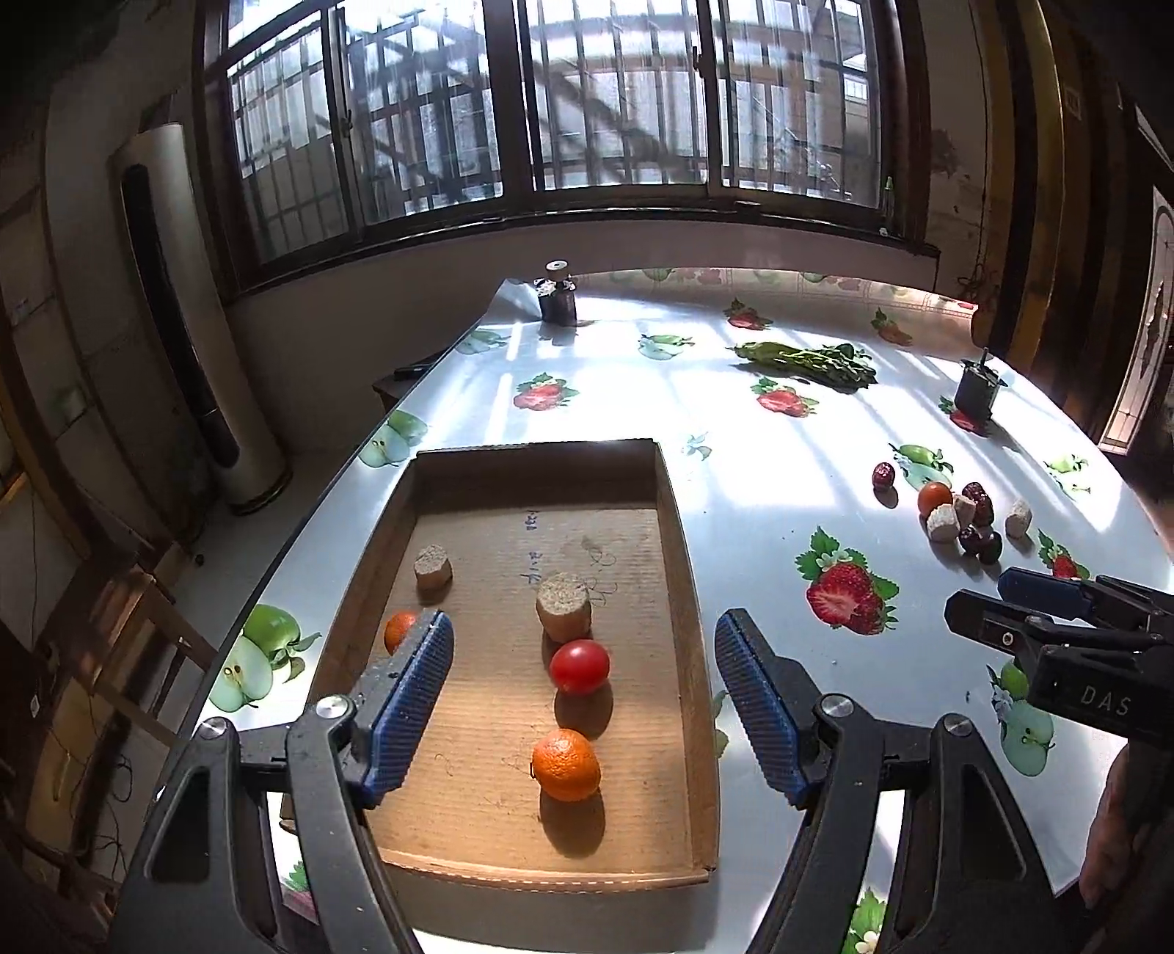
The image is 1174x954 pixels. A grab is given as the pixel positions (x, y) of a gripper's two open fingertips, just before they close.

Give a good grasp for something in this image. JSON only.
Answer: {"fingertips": [[405, 589], [464, 560]]}

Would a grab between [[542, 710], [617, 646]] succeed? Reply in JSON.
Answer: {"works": true}

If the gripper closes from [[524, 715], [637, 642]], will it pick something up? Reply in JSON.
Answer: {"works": true}

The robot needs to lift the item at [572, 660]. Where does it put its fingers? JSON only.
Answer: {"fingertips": [[535, 686], [630, 669]]}

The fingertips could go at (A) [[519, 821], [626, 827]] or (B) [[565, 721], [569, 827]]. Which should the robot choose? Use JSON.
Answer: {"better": "B", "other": "slips"}

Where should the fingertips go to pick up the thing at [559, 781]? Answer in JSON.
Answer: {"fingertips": [[519, 791], [616, 753]]}

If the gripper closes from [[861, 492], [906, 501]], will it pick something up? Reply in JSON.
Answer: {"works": false, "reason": "slips"}

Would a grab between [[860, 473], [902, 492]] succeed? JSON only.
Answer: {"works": true}

